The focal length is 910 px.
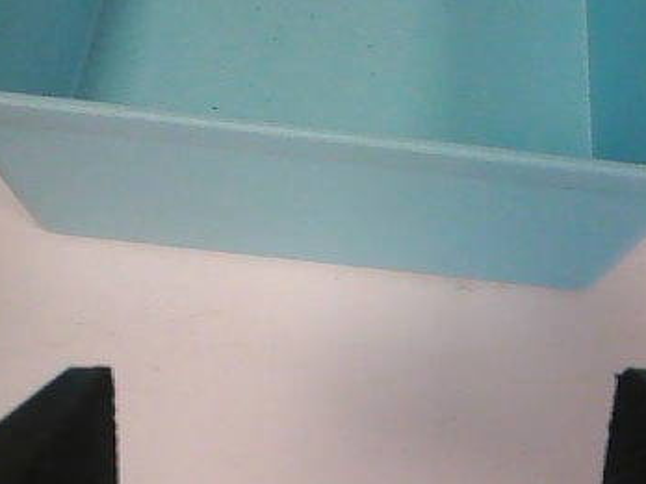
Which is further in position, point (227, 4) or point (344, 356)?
point (227, 4)

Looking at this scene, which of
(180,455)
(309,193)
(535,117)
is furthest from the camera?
(535,117)

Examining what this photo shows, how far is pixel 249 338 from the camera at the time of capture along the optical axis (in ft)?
1.111

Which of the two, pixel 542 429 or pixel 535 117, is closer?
pixel 542 429

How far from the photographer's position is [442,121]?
379 mm

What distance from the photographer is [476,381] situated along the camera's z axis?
335mm

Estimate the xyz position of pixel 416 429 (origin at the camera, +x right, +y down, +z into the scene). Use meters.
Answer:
(0.033, 0.067, 0.326)

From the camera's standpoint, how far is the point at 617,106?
0.352 metres

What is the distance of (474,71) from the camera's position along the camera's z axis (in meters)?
0.391

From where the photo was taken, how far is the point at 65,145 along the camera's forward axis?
282mm

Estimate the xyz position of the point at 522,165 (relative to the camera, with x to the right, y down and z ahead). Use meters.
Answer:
(0.058, -0.022, 0.261)

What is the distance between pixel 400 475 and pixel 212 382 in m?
0.074

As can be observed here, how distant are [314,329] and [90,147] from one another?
0.109 m

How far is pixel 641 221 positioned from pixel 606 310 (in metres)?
0.071

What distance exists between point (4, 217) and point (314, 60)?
0.140 m

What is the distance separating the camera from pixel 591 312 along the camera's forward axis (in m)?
0.349

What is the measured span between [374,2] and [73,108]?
0.185 metres

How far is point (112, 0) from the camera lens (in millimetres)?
401

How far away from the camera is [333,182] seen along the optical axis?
286 millimetres

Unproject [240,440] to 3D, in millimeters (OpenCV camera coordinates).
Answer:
(-29, 69, 322)

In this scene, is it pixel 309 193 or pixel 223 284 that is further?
pixel 223 284

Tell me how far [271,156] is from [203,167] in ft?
0.085

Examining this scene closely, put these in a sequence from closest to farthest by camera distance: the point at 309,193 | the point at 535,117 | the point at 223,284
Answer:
the point at 309,193
the point at 223,284
the point at 535,117
